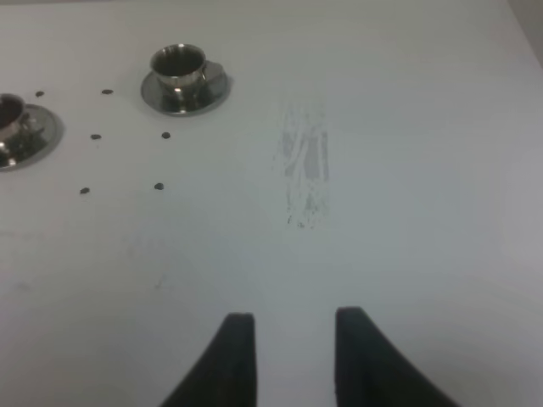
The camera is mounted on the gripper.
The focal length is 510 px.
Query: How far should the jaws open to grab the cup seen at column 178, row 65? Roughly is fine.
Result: Around 51 mm.
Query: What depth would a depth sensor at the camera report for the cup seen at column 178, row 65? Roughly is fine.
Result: Around 554 mm.
